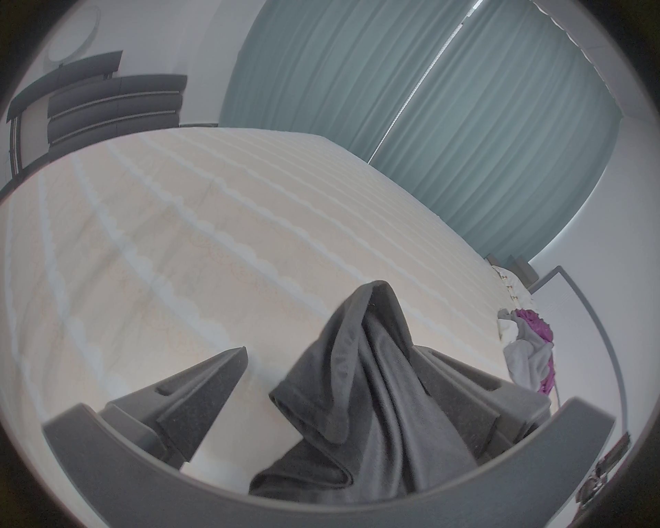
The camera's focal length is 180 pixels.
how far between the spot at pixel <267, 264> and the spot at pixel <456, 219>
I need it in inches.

61.5 in.

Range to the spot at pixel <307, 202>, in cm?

29.5 cm.

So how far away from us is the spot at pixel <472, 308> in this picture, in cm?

35.4 cm.

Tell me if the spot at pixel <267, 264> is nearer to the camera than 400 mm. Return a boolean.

True

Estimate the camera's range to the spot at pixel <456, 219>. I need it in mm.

1236 mm.

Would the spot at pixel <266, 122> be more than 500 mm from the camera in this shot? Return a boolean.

True

